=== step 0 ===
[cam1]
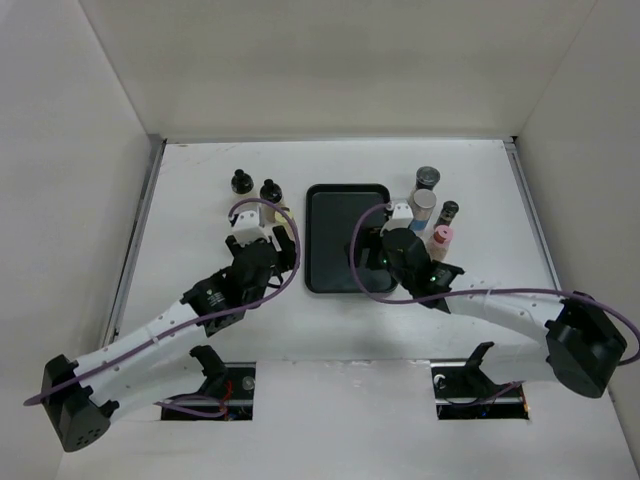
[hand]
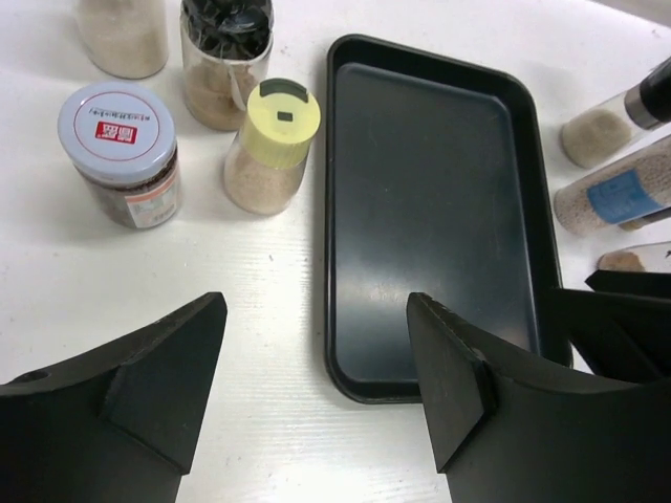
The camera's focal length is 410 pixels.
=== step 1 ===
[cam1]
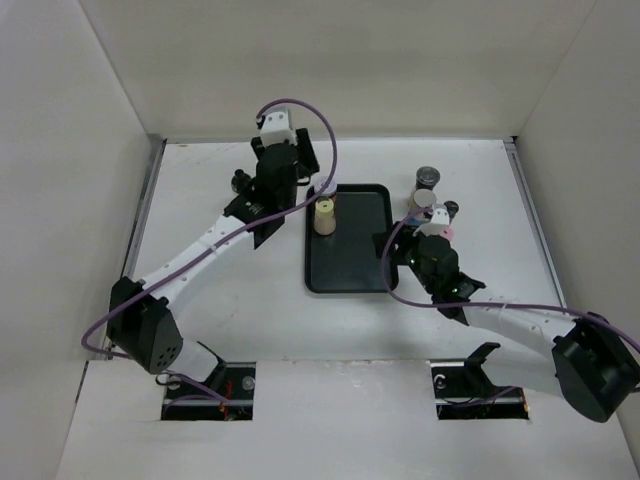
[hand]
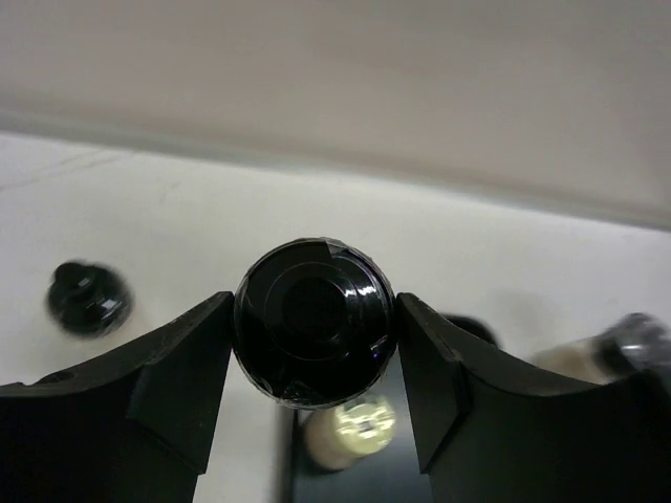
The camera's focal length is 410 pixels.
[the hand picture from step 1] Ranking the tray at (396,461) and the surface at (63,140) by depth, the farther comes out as the surface at (63,140).
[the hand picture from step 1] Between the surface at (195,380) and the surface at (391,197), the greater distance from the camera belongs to the surface at (391,197).
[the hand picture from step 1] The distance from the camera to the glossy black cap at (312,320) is 13 cm.
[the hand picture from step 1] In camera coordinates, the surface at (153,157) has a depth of 52 cm.
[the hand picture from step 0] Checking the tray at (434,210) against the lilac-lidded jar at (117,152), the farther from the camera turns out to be the tray.
